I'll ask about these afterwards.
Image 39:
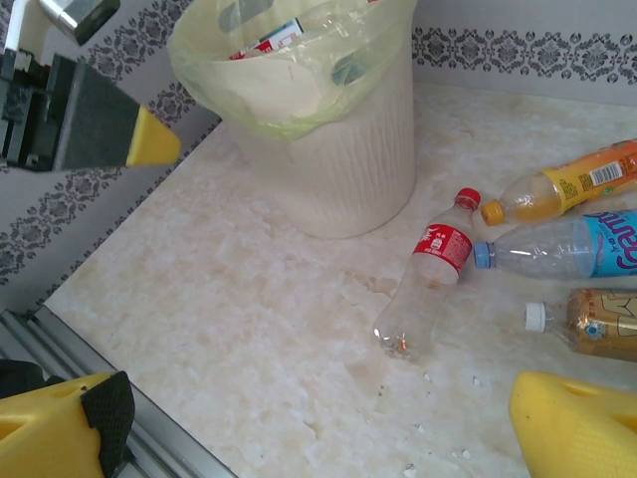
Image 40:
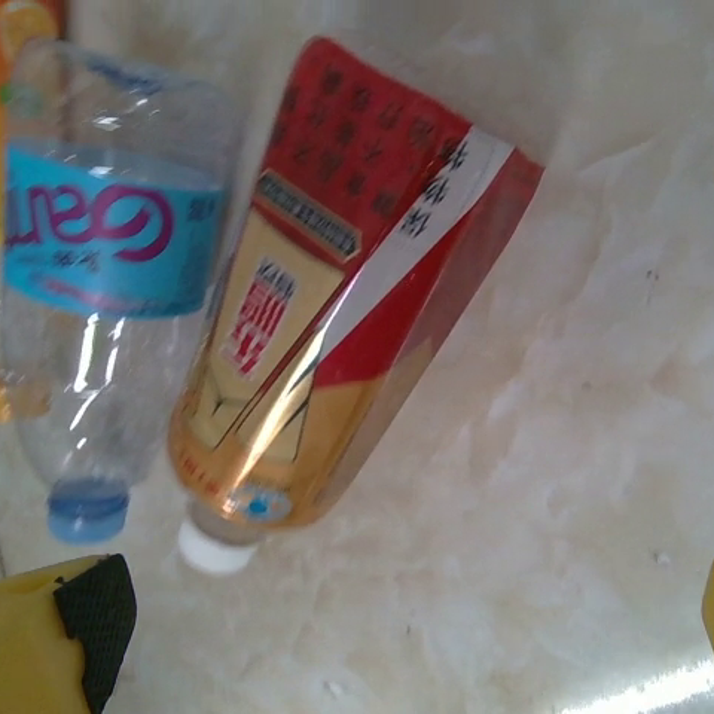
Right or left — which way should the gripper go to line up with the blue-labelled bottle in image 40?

left

